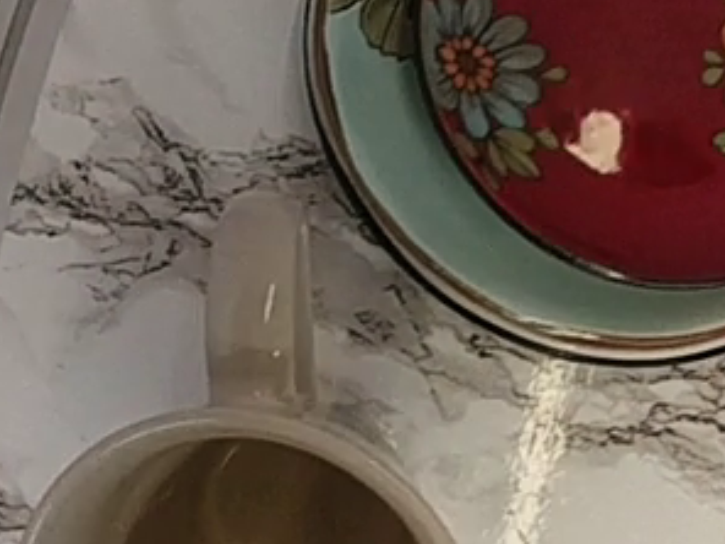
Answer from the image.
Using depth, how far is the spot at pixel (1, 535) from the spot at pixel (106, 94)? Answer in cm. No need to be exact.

roughly 17 cm

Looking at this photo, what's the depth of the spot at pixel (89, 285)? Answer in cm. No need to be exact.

roughly 29 cm

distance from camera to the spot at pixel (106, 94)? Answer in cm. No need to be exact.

roughly 29 cm

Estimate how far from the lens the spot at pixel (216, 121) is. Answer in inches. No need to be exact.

roughly 12 in

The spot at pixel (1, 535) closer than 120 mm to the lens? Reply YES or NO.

NO

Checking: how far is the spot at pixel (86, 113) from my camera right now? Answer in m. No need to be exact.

roughly 0.29 m

